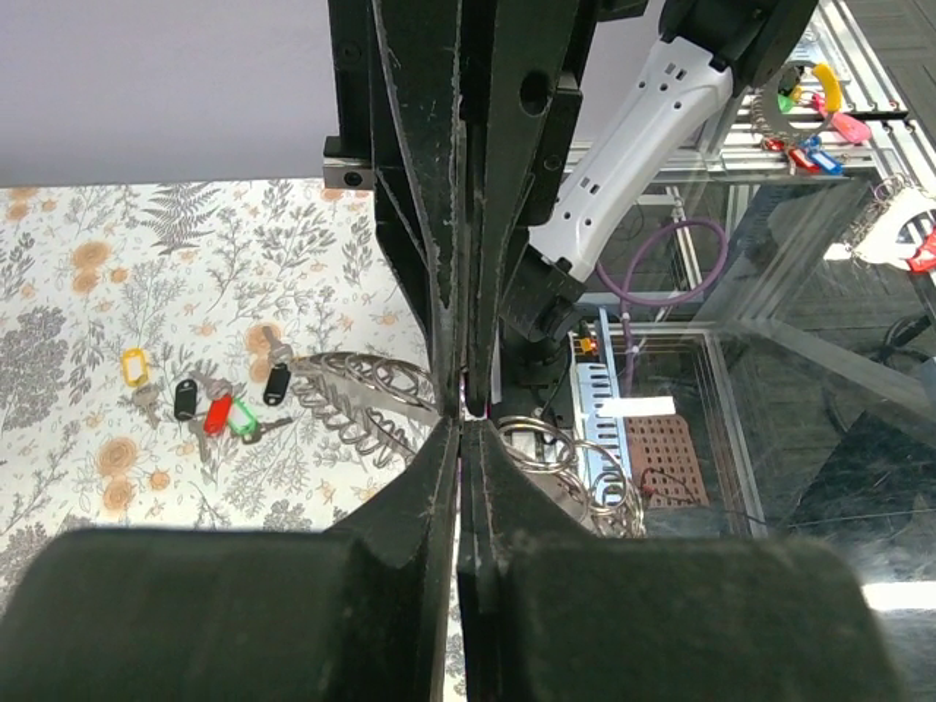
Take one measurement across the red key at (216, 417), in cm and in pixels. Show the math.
Actual size ≈ 4.1 cm
Edge pixels: (210, 435), (224, 397)
Size in the image = √((224 - 210)² + (435 - 397)²) = 40 px
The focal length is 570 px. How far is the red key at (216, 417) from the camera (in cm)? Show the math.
Distance = focal length · actual size / size in the image = 570 · 4.1 / 40 = 58.4 cm
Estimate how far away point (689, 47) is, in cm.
42.8
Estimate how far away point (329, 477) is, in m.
0.542
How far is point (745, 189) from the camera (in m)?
0.724
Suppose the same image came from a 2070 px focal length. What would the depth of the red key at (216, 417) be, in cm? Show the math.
Distance = focal length · actual size / size in the image = 2070 · 4.1 / 40 = 212.2 cm
